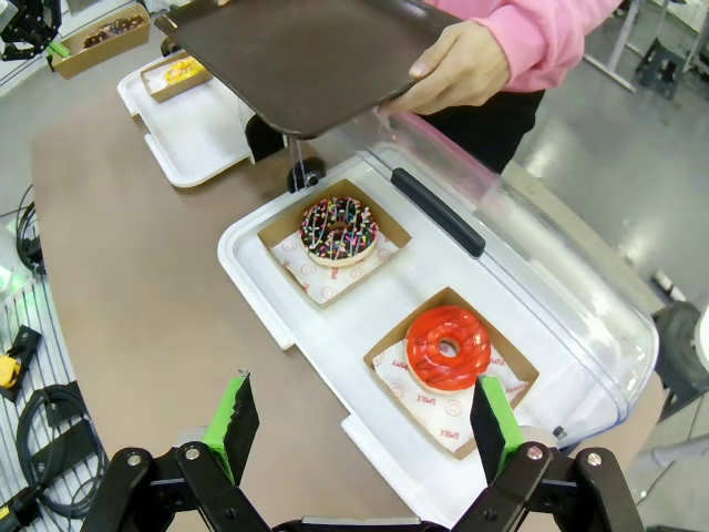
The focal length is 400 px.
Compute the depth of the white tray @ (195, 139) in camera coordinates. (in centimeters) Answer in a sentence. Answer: The white tray @ (195, 139) is at a depth of 61.8 cm.
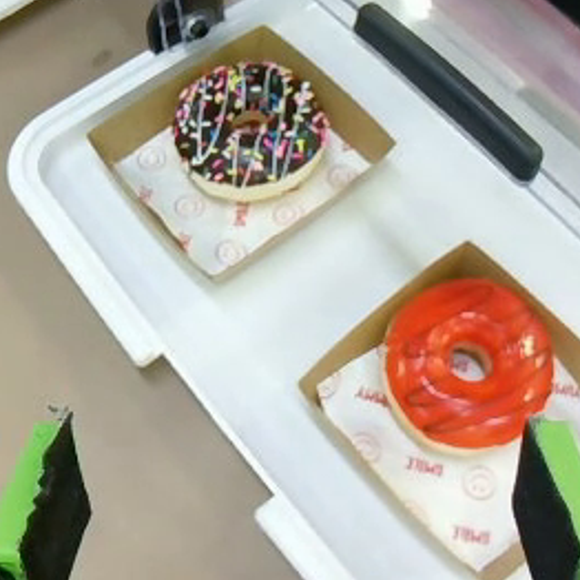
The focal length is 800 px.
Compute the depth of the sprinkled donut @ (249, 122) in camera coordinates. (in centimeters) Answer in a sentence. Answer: The sprinkled donut @ (249, 122) is at a depth of 47.7 cm.
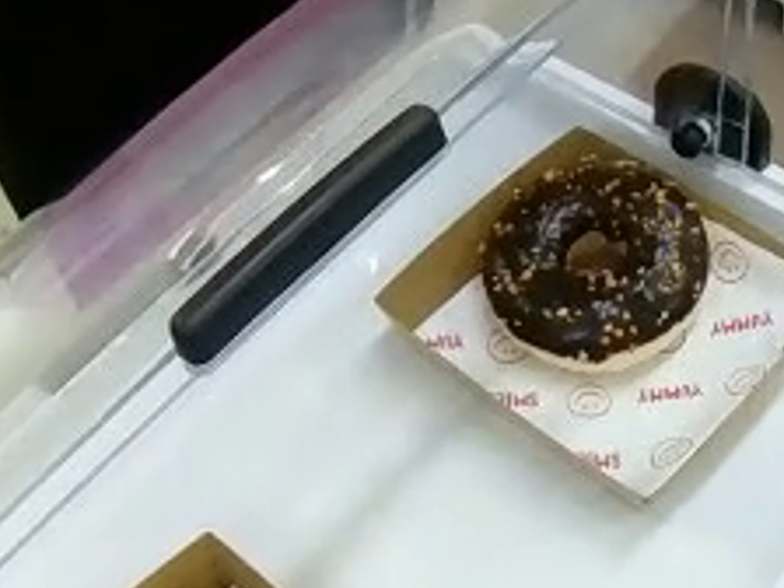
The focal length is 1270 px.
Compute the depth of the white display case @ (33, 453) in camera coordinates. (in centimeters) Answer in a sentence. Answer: The white display case @ (33, 453) is at a depth of 29.6 cm.
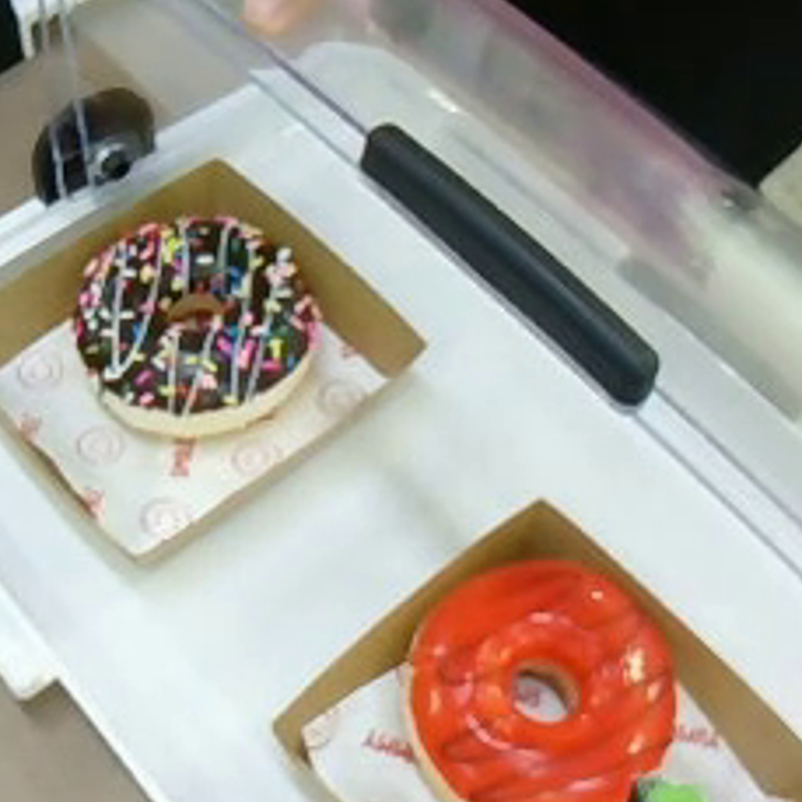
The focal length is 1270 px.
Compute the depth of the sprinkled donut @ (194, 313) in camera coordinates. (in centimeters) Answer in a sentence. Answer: The sprinkled donut @ (194, 313) is at a depth of 47.9 cm.
